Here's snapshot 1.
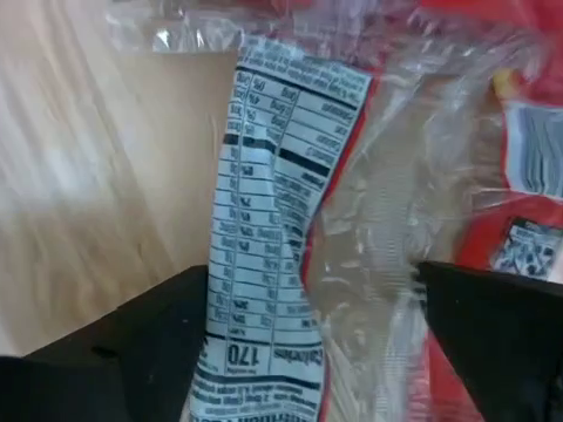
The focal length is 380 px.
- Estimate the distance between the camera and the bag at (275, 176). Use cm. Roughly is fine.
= 10
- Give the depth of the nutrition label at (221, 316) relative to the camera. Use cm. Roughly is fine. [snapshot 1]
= 9
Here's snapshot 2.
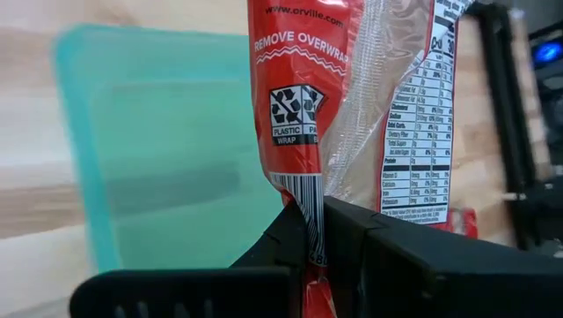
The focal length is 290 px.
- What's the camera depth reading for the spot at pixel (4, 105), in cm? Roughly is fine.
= 18
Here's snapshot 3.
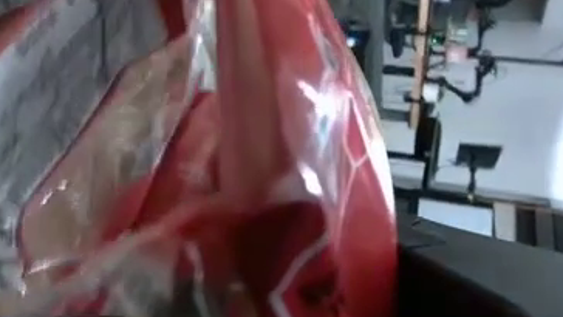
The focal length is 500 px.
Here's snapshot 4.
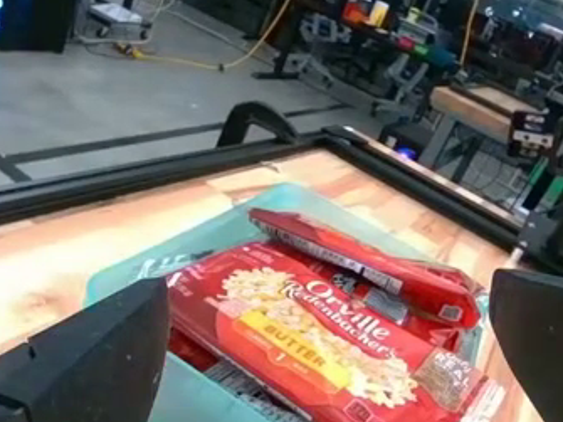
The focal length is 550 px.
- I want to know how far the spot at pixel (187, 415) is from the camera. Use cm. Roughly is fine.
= 24
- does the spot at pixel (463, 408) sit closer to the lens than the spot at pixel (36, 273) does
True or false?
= true
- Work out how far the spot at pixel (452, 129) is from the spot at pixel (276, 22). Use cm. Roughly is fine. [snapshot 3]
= 386
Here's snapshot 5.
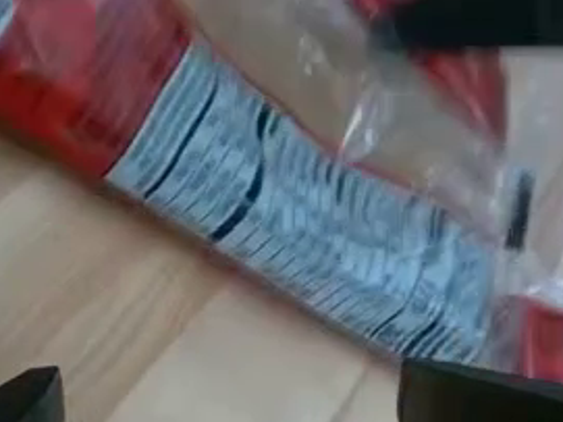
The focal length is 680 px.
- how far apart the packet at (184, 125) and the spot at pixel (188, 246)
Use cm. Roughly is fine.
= 3
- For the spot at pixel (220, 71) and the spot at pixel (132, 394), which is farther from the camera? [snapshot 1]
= spot at pixel (220, 71)
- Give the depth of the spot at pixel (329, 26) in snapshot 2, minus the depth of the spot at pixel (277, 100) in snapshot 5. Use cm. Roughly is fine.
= -6
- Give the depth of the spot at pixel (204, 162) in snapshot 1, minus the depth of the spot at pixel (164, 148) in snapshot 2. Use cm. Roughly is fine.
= -12
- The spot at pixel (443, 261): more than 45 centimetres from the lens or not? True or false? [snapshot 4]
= true
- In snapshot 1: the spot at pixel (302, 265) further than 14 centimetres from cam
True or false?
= false
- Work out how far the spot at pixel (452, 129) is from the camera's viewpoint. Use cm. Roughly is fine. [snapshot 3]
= 373
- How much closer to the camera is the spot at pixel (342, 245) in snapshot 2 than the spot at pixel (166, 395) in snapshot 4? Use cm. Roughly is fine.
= 18
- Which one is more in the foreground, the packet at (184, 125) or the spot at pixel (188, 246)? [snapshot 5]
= packet at (184, 125)
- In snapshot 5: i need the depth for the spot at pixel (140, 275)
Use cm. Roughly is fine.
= 15
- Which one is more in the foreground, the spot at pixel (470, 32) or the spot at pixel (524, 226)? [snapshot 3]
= spot at pixel (470, 32)
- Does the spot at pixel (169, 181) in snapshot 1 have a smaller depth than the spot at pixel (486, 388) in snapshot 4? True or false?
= true
